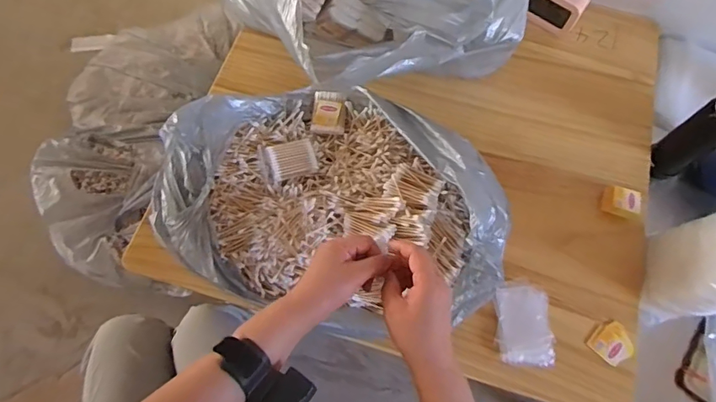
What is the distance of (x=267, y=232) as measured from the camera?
698 millimetres

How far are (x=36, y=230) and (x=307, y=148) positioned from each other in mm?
926

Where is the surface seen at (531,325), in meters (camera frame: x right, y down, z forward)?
(0.252, 0.181, 0.689)

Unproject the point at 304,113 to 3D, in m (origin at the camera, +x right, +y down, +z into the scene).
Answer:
(-0.090, -0.148, 0.793)

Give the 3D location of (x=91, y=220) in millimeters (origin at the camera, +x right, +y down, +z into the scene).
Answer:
(-584, 43, 1036)

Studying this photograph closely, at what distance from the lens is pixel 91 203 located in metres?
1.075

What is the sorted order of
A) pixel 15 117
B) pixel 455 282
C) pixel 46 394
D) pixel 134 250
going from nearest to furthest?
pixel 455 282 → pixel 134 250 → pixel 46 394 → pixel 15 117

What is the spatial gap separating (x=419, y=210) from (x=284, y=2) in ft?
1.112

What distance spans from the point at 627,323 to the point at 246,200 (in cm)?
60.8

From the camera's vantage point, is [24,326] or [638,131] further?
[24,326]

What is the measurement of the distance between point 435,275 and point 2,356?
115.1cm

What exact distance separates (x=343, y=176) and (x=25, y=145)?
1.147m

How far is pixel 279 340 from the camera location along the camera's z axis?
1.548 ft

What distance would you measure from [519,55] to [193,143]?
630mm

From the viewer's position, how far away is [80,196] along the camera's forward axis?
1.062 m

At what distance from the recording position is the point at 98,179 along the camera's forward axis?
1.077m

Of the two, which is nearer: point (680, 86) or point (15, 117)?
point (680, 86)

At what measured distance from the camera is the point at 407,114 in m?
0.744

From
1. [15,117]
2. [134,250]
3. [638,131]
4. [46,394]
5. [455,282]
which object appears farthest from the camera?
[15,117]

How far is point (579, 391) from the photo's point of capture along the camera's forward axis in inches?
27.15

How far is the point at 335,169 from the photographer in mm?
765

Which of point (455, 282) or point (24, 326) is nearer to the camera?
point (455, 282)

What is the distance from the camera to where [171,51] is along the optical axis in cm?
129.6
